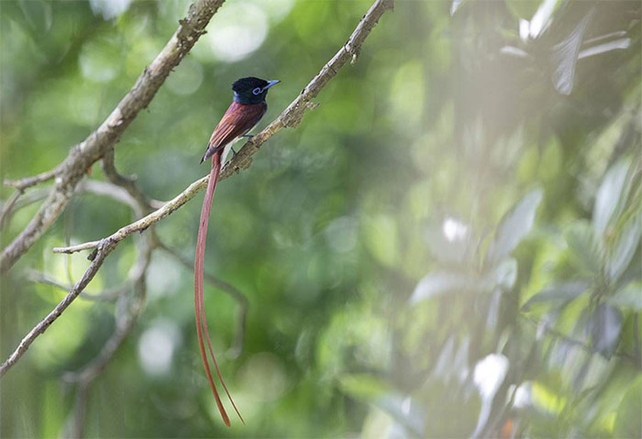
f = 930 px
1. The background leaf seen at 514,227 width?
3.3 centimeters
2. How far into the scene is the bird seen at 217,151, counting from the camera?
97.7 centimeters
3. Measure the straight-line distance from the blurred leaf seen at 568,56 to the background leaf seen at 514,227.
20.7 centimeters
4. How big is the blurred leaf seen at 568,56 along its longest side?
9.8 centimeters
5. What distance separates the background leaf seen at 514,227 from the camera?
109.3 centimeters
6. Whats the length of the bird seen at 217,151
36.8 centimeters
